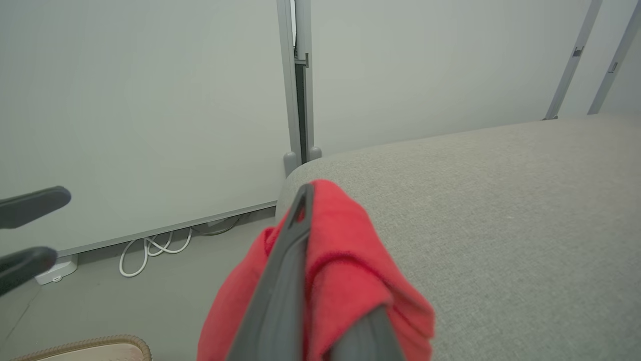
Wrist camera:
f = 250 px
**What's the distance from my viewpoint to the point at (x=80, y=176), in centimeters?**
55.3 cm

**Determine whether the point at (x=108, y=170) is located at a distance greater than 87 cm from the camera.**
no

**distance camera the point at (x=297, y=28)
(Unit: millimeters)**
563 mm

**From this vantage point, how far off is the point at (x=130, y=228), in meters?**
0.658 m

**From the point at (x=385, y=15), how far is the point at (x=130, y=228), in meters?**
0.876 m

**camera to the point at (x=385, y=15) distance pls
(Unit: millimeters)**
602 mm

